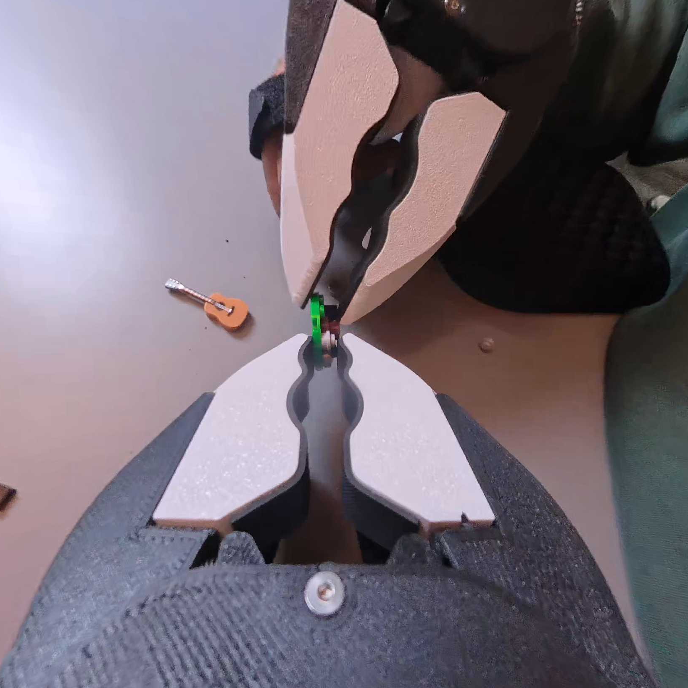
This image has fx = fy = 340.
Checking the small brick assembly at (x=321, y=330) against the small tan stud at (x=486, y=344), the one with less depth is the small brick assembly.
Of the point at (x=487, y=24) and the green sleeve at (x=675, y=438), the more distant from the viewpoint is the green sleeve at (x=675, y=438).
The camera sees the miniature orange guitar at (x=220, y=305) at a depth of 16 centimeters.
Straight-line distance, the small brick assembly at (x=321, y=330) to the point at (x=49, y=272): 13 centimeters.
